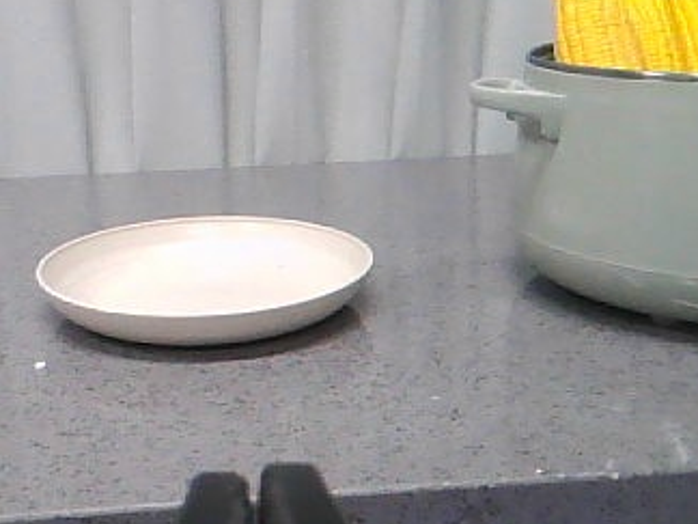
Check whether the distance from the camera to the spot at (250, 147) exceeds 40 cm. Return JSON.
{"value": true}
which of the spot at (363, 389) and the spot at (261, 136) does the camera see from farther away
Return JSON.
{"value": "spot at (261, 136)"}
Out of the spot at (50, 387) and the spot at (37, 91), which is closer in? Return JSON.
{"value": "spot at (50, 387)"}
